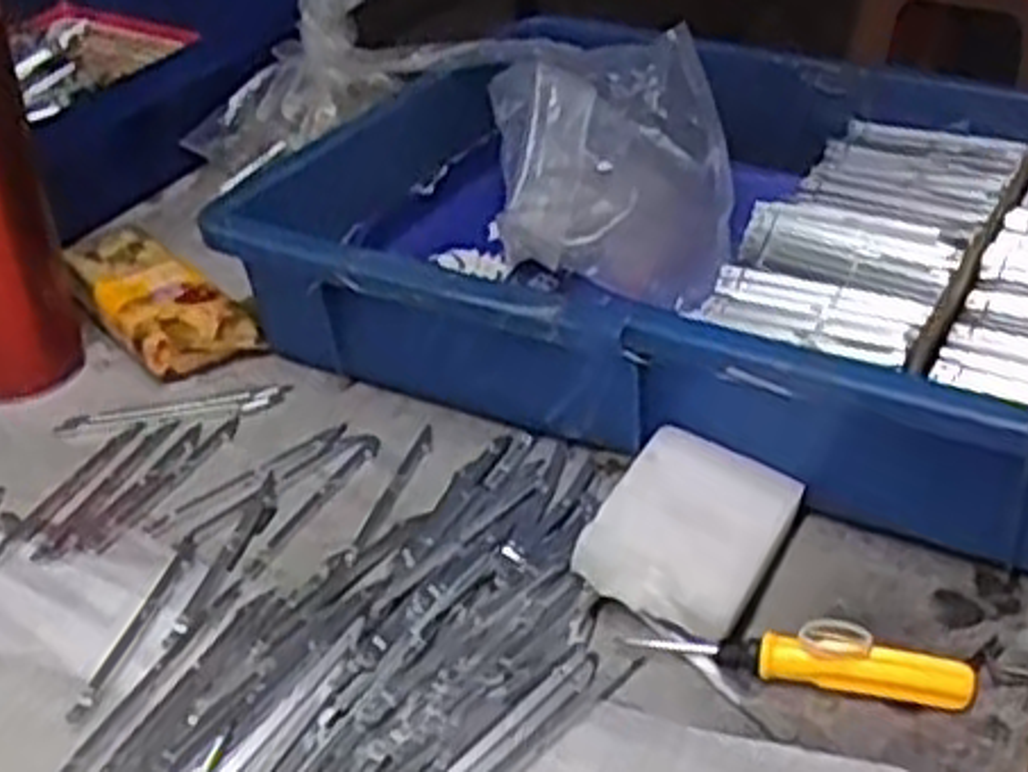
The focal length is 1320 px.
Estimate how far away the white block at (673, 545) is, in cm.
48.7
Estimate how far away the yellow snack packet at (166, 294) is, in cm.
62.9
